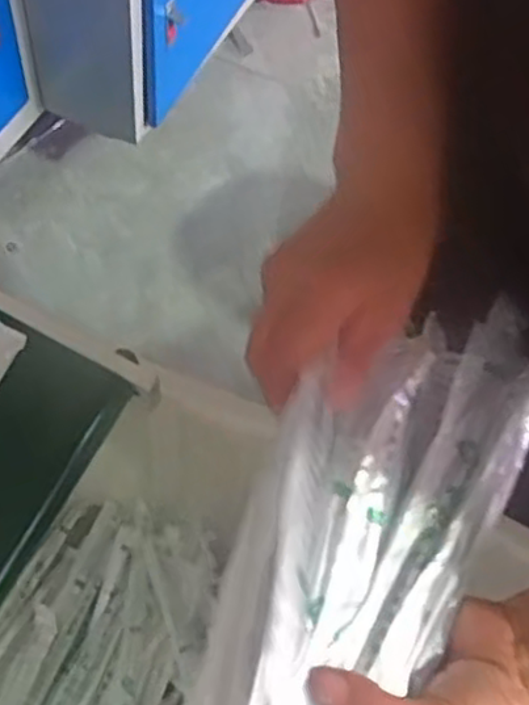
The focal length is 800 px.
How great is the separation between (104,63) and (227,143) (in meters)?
0.330

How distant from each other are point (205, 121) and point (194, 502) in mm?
719

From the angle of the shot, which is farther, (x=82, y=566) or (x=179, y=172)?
(x=179, y=172)

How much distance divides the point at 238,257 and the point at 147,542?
0.463 meters

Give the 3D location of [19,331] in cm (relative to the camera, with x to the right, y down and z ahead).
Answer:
(-19.8, -1.7, 63.7)

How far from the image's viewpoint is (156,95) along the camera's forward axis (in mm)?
1128

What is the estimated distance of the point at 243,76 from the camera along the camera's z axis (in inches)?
55.57

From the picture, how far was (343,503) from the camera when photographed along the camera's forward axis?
0.376 meters

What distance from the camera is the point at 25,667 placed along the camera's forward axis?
0.933 metres

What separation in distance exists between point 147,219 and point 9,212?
221mm

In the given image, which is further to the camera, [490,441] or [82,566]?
[82,566]

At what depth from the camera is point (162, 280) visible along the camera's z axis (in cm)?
121.5

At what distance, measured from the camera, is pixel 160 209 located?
4.250 ft

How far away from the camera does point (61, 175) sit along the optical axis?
50.54 inches

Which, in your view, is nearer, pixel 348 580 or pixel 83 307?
pixel 348 580

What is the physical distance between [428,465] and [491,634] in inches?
2.86

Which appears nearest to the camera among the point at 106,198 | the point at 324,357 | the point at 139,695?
the point at 324,357

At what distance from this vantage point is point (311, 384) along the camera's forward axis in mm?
355

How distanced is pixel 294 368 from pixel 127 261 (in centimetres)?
91.1

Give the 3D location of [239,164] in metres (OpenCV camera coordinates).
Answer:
(-0.042, -0.319, 1.337)

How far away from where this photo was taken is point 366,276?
0.363m

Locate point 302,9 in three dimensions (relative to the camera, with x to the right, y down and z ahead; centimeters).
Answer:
(7.6, -65.1, 146.6)

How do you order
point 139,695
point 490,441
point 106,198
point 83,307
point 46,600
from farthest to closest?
point 106,198
point 83,307
point 46,600
point 139,695
point 490,441
